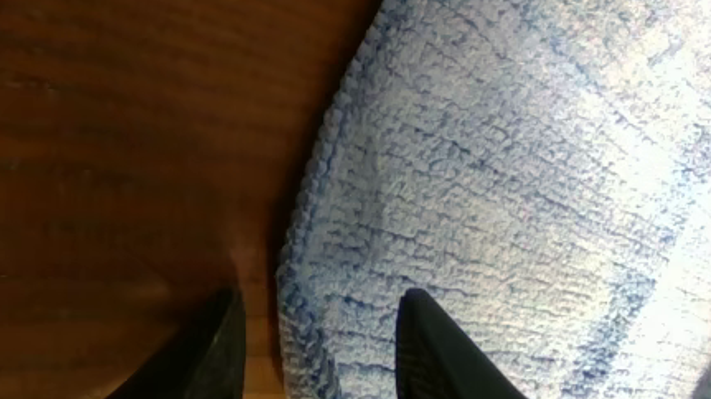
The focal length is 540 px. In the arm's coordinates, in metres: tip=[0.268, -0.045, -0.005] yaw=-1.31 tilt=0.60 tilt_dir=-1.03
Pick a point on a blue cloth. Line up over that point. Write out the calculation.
Blue cloth: pixel (581, 126)
Spot straight below the gripper: (293, 297)
Gap right in the picture ≈ 0.086 m
Gap up in the picture ≈ 0.020 m
Picture right, in the arm's axes = (cos(yaw), sin(yaw)) = (cos(-1.31), sin(-1.31)) = (0.258, -0.966)
Picture up, in the arm's axes = (-sin(yaw), cos(yaw)) = (0.966, 0.258)
Move = gap right · picture right + gap up · picture up = 0.086 · (0.258, -0.966) + 0.020 · (0.966, 0.258) = (0.042, -0.078) m
Goal = tip + move = (0.268, -0.045) + (0.042, -0.078) = (0.310, -0.123) m
Distance to move = √(0.042² + (-0.078)²) = 0.089 m
Lined up before the move (within 0.02 m)? 0.089 ≥ 0.02, so no
